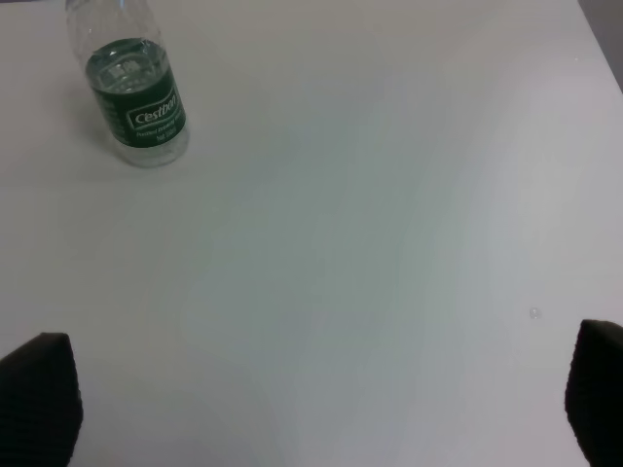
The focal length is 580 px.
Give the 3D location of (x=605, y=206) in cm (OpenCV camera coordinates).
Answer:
(22.2, -2.3, 44.3)

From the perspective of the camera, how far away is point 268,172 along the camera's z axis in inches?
18.43

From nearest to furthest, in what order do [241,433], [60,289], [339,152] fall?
[241,433] → [60,289] → [339,152]

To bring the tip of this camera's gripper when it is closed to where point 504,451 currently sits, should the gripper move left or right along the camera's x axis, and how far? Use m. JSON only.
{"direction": "right", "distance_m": 0.107}

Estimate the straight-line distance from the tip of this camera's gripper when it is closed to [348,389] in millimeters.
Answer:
249

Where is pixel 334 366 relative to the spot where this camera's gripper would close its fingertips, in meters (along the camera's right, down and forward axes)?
(0.011, 0.051, 0.249)

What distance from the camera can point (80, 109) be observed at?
20.28 inches

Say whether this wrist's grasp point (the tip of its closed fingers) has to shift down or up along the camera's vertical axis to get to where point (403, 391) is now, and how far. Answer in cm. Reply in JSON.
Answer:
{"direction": "down", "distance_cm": 6.3}

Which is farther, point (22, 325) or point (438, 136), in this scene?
point (438, 136)

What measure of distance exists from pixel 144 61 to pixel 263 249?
15.1 cm

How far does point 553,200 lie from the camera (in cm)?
44.7

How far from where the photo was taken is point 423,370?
1.204ft

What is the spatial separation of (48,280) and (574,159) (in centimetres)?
40.8

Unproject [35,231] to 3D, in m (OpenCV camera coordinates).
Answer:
(-0.201, -0.005, 0.436)

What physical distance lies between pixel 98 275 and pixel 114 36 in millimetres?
161

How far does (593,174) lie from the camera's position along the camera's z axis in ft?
1.51

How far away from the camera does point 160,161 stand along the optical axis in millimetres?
468

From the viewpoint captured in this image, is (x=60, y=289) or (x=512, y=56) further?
(x=512, y=56)

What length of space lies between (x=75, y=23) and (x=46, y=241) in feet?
0.51

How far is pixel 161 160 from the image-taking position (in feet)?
1.53

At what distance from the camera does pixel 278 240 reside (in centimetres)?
42.8

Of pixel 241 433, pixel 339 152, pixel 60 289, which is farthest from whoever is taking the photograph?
pixel 339 152

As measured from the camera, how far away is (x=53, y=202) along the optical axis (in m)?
0.45

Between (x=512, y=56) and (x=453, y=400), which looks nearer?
(x=453, y=400)

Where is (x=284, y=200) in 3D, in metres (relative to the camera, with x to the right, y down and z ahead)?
(-0.019, -0.028, 0.450)

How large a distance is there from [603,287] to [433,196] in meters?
0.13

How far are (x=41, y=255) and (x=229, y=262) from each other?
0.441 feet
